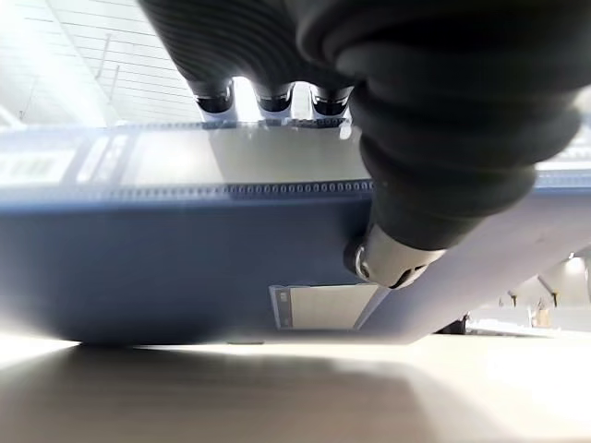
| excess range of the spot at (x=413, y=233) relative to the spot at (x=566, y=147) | 27 millimeters. |
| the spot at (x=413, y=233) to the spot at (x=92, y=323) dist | 227 millimeters. |
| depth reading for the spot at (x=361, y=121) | 65 millimeters. |
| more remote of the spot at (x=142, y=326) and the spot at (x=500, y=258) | The spot at (x=142, y=326). |
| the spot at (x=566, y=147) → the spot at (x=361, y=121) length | 39 millimeters. |
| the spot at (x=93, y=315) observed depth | 189 millimeters. |
